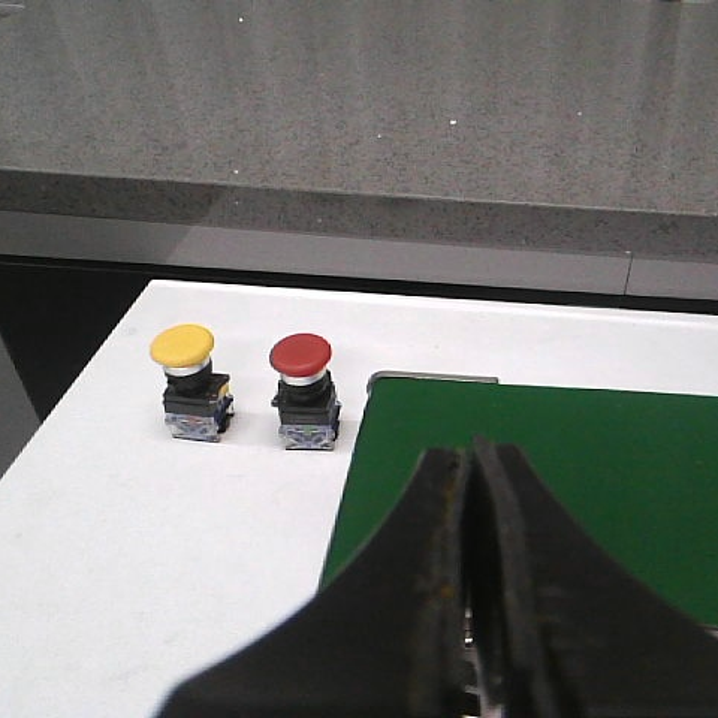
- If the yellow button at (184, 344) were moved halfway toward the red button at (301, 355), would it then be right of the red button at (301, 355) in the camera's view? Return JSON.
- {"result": "no"}
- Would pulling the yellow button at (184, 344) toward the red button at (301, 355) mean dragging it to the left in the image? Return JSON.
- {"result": "no"}
